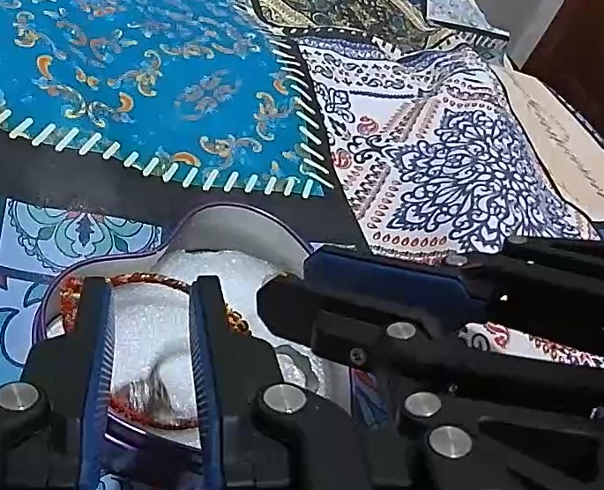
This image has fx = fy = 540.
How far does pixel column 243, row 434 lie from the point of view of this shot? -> 7.9 centimeters
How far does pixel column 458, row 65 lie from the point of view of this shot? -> 36.4 centimeters
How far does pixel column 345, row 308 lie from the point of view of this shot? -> 14.0 centimeters
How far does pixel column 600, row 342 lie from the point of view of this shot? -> 13.4 centimeters
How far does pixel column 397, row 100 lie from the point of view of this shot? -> 34.7 centimeters
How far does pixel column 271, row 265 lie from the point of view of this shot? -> 19.7 centimeters
